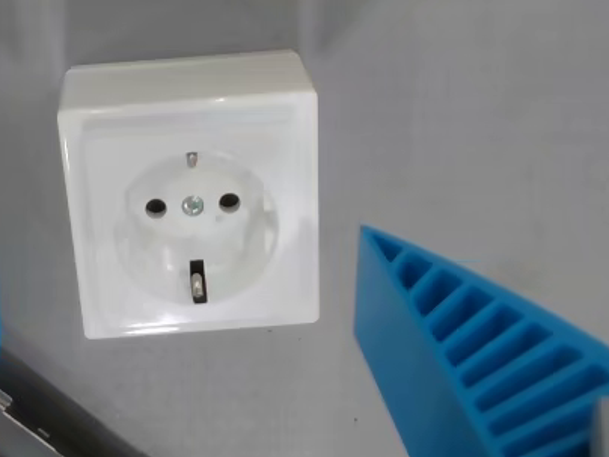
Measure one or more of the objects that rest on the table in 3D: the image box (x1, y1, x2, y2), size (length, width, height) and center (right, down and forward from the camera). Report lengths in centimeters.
- white power socket: [59, 51, 320, 338], [6.1, 6.0, 4.9], [-3.1, -1.2, 24.1] cm

